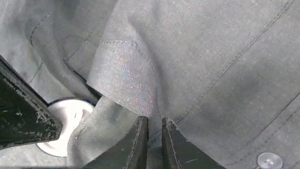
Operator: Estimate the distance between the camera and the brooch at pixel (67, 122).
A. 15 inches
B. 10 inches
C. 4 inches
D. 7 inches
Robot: D. 7 inches
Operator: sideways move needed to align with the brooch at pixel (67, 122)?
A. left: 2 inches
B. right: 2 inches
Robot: A. left: 2 inches
